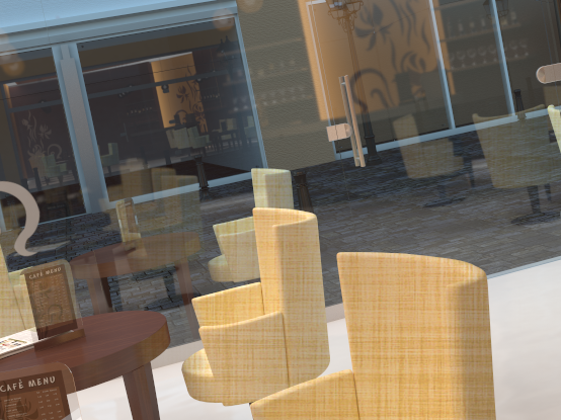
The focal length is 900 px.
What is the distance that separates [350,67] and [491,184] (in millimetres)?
1281

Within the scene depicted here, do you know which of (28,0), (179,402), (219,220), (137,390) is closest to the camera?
(137,390)

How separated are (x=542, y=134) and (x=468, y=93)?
63 cm

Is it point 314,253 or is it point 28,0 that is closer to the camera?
point 314,253

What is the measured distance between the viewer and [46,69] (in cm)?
537

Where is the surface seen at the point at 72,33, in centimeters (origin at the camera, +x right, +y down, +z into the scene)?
(-124, -106, 539)

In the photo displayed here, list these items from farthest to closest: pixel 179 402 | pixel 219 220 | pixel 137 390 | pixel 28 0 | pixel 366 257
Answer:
1. pixel 219 220
2. pixel 28 0
3. pixel 179 402
4. pixel 137 390
5. pixel 366 257

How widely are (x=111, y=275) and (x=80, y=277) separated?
0.60 ft

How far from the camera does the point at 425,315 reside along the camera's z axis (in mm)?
2520

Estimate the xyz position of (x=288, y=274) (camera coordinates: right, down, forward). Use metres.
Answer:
(0.03, 0.25, 3.55)

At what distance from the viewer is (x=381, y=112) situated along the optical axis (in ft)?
19.3

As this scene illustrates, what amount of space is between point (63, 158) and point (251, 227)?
4.02ft

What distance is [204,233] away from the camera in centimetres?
567

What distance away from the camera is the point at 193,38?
5554mm

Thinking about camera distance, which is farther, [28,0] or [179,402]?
[28,0]

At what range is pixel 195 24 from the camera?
5.55 meters

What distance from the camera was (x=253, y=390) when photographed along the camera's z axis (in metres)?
3.58

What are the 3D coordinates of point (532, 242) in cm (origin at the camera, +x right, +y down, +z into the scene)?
(175, 23, 619)

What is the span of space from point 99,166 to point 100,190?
5.8 inches

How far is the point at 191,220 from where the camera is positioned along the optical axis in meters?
5.65

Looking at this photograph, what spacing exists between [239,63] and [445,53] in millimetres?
1405

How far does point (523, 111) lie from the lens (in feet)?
20.0
